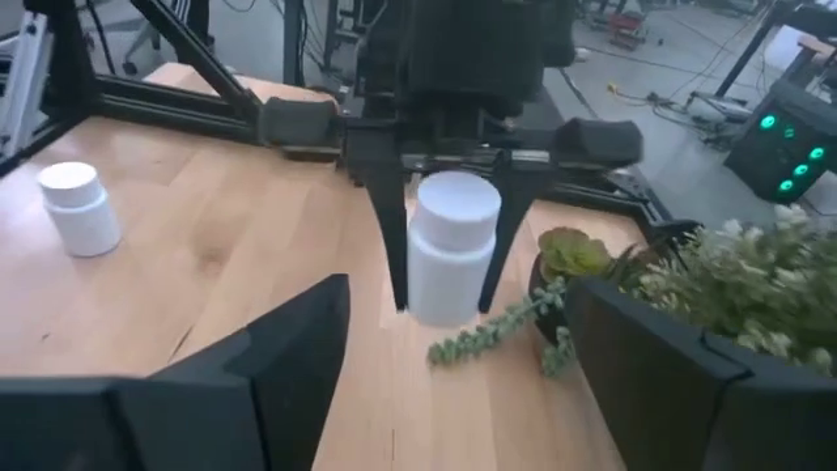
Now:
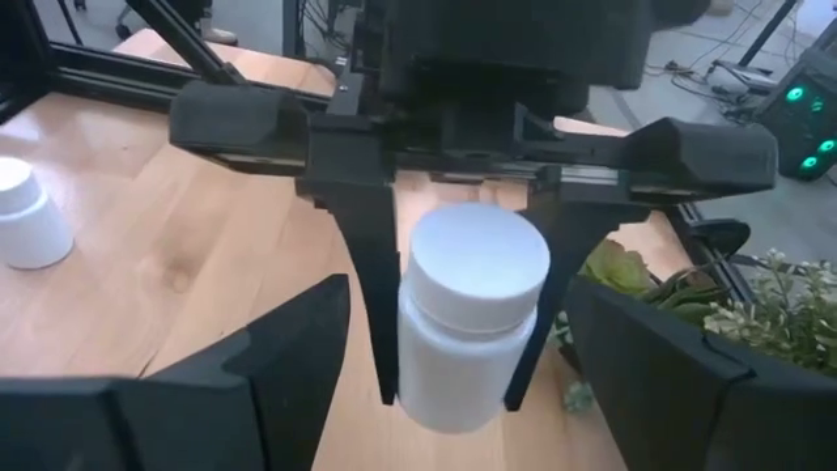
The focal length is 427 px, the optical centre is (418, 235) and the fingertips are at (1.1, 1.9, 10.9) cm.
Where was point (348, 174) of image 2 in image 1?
[372, 152]
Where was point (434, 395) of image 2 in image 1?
[432, 297]
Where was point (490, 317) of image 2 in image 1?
[466, 230]
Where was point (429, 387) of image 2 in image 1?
[428, 291]
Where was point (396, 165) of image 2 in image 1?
[402, 152]
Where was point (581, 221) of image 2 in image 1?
[525, 184]
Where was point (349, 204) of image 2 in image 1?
[375, 178]
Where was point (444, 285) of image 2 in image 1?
[438, 214]
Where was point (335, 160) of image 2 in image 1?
[363, 143]
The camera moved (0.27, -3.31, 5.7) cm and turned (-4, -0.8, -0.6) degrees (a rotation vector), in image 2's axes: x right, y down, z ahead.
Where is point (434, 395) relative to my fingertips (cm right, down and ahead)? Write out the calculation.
In image 1: (432, 297)
Lens distortion: small
Without the rotation = (432, 297) rotated by (4, 0.8, 0.6) degrees = (437, 267)
Shift in y = 267 - 395 = -128 px
Pixels from centre = 267 - 235 = 32 px
Depth = (focal length · move down - pixels from centre · move ahead) / shift = (427 · (-3.31) - 32 · 5.7) / (-128) = (-1413.37 - 182.4) / (-128) = -1595.77 / (-128) = 12.5 cm
Right of the camera = (x - centre x) · depth / focal length = (434 - 418) · 12.5 / 427 = 0.5 cm
Down from the camera = (y - centre y) · depth / focal length = (395 - 235) · 12.5 / 427 = 4.7 cm
From the fingertips = (right, down, depth) - fingertips = (0.5, 4.7, 12.5) - (1.1, 1.9, 10.9) = (-0.6, 2.8, 1.6) cm
If I closed now, would that point be between the fingertips? no
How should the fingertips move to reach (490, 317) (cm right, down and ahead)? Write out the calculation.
In image 1: (466, 230)
Lens distortion: small
Without the rotation = (466, 230) rotated by (4, 0.8, 0.6) degrees = (472, 201)
Shift in y = 201 - 317 = -116 px
Pixels from centre = 201 - 235 = -34 px
Depth = (focal length · move down - pixels from centre · move ahead) / shift = (427 · (-3.31) - (-34) · 5.7) / (-116) = (-1413.37 - (-193.8)) / (-116) = -1219.57 / (-116) = 10.5 cm
Right of the camera = (x - centre x) · depth / focal length = (490 - 418) · 10.5 / 427 = 1.8 cm
Down from the camera = (y - centre y) · depth / focal length = (317 - 235) · 10.5 / 427 = 2.0 cm
From the fingertips = (right, down, depth) - fingertips = (1.8, 2.0, 10.5) - (1.1, 1.9, 10.9) = (0.7, 0.1, -0.4) cm
If I closed now, would that point be between the fingertips? yes
